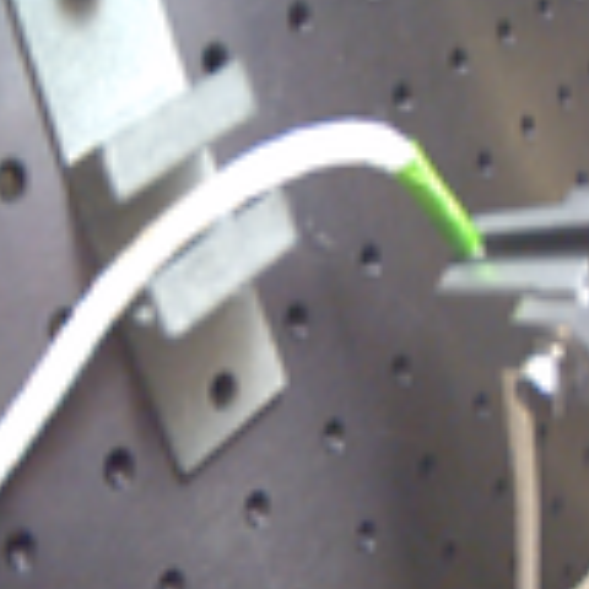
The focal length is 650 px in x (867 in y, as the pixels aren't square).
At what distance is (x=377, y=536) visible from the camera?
0.17 metres

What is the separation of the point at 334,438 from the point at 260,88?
6.8 centimetres

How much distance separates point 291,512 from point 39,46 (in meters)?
0.10

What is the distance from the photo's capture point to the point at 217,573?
14.3 centimetres

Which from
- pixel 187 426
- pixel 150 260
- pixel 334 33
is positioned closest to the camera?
pixel 150 260

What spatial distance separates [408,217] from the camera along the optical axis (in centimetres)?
17.1

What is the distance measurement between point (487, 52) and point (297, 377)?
0.10 m

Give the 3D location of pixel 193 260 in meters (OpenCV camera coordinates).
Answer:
(-0.017, -0.004, 0.109)

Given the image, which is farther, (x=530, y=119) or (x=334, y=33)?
(x=530, y=119)

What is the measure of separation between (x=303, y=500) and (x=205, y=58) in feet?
0.27

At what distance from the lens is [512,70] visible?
0.20m

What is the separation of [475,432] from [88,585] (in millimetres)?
117

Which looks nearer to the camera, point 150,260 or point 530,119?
point 150,260

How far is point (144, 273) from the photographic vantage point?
114 millimetres

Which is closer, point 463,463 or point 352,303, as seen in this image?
point 352,303

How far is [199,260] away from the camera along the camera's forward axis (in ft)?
0.36

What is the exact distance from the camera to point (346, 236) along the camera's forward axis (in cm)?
16.1

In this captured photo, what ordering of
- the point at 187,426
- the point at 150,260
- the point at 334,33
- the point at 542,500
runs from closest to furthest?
the point at 150,260 → the point at 187,426 → the point at 334,33 → the point at 542,500

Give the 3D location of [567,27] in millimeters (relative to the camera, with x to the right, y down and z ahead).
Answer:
(99, -73, 213)

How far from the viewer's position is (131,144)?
3.94 inches

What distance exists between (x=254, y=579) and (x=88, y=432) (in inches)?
1.94

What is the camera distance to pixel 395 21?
0.550 feet

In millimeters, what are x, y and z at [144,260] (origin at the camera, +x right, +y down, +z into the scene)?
(-27, -4, 113)
